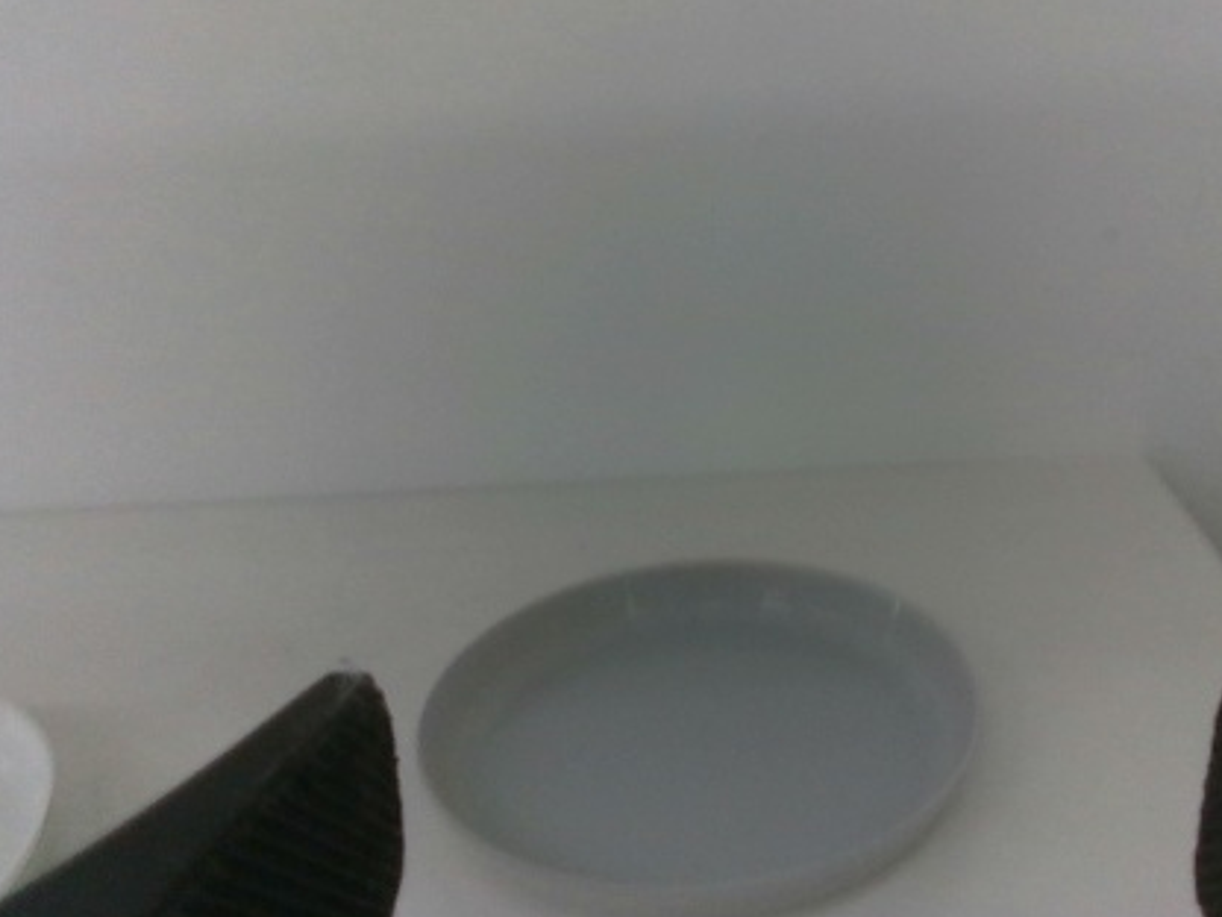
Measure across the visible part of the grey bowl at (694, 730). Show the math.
True size ≈ 18.4 cm
Edge pixels: (418, 737), (973, 737)
Size in the image = 973 - 418 = 555 px
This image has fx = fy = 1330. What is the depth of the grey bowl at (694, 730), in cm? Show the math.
Distance = focal length · true size / size in the image = 1330 · 18.4 / 555 = 44.1 cm
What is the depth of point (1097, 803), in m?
0.432
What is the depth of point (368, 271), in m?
0.628
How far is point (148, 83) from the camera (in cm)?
59.6
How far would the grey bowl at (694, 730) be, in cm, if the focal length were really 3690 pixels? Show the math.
Distance = focal length · true size / size in the image = 3690 · 18.4 / 555 = 122.3 cm
